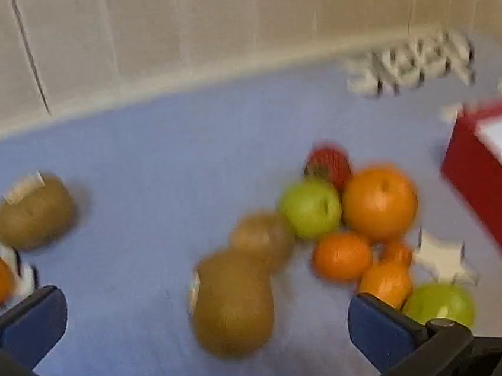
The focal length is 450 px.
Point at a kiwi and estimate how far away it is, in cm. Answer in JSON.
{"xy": [232, 296], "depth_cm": 25.0}
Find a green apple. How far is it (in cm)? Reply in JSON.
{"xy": [311, 206], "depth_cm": 30.6}
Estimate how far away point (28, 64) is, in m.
0.381
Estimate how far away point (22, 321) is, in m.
0.100
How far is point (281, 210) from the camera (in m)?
0.319
